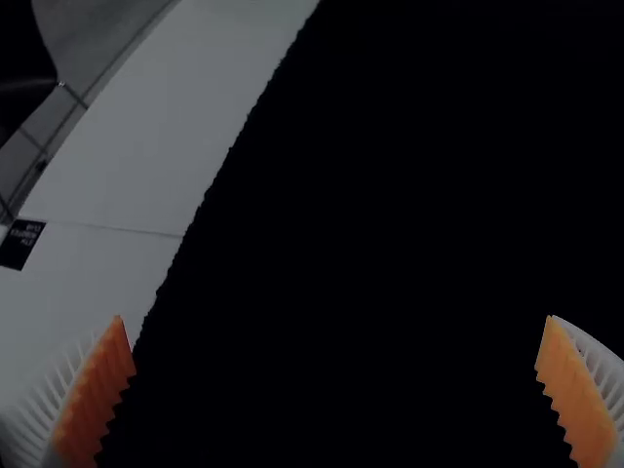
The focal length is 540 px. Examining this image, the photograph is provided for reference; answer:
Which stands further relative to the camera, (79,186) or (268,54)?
(268,54)

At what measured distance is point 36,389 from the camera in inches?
3.60

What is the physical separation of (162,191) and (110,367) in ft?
0.917

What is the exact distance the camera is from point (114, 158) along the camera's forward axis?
1.340 ft

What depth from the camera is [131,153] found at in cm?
40.7

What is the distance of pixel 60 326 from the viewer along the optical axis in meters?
0.311

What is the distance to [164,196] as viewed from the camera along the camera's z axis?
0.368m

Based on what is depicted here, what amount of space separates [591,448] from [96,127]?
0.478 metres

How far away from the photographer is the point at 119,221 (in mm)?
360

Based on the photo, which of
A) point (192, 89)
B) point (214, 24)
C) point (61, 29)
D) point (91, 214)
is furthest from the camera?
point (61, 29)

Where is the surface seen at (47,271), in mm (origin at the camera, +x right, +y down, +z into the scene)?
(-218, 21, 344)

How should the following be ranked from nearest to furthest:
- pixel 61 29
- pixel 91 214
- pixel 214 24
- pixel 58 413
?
pixel 58 413, pixel 91 214, pixel 214 24, pixel 61 29

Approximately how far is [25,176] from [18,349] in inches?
66.26

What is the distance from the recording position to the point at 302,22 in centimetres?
49.0

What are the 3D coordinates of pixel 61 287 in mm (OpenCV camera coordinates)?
(-197, 31, 332)

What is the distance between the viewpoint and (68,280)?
1.099ft

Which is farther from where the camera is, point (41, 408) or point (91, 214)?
point (91, 214)

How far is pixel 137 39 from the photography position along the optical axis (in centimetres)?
216.6

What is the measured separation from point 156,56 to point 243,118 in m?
0.183

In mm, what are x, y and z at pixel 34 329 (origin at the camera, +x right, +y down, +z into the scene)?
(-213, 60, 313)

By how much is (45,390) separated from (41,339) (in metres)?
0.259

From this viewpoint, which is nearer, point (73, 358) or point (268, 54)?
point (73, 358)
